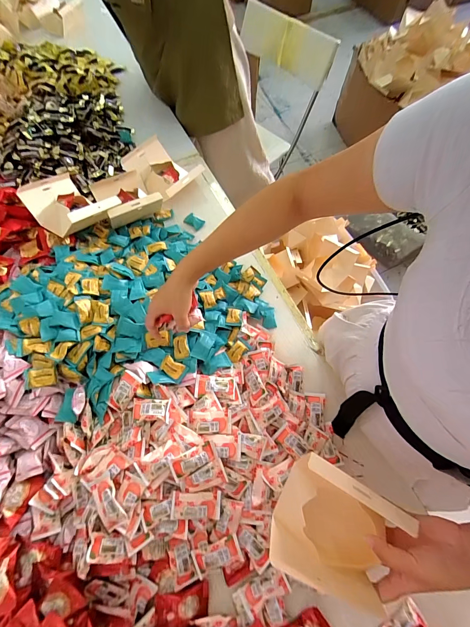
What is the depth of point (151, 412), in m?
0.478
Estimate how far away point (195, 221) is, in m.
0.735
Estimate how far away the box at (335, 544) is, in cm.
34.6
